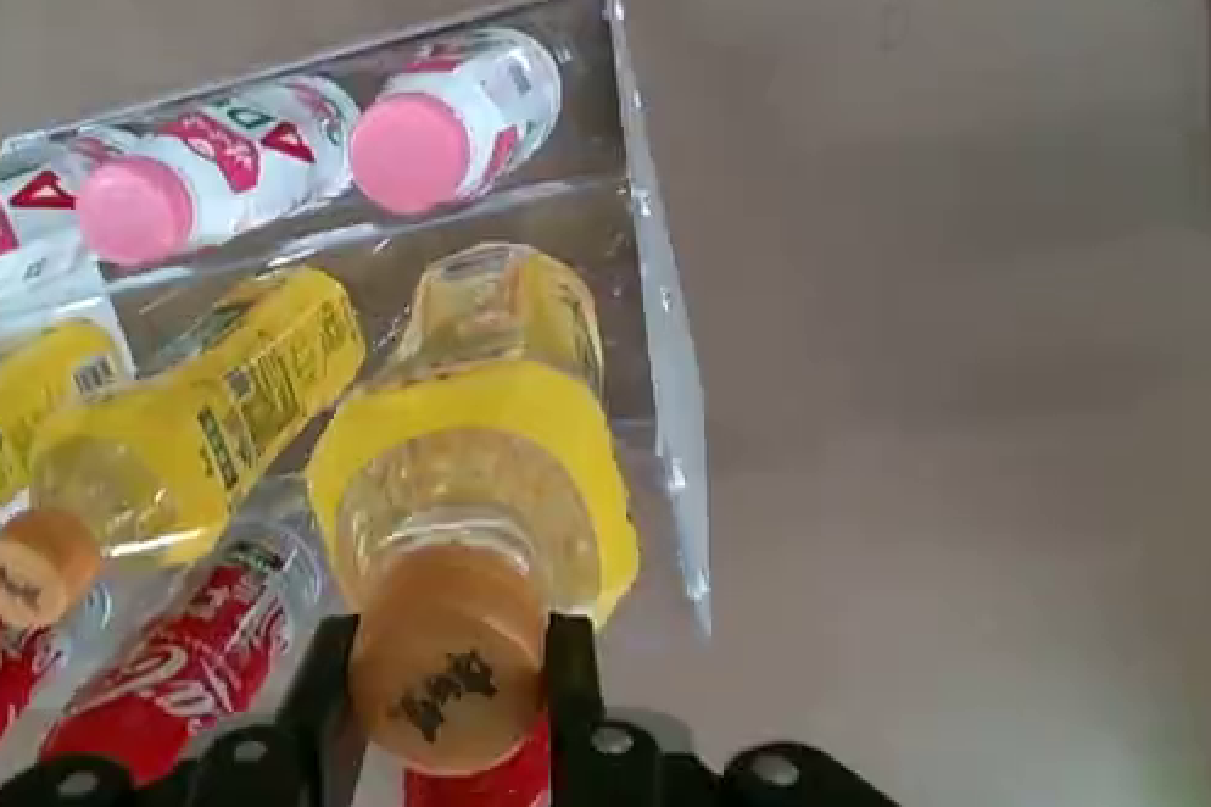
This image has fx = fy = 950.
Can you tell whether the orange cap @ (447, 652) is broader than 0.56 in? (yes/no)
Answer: yes
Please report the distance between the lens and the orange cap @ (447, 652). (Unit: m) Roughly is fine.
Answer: Close to 0.13 m.
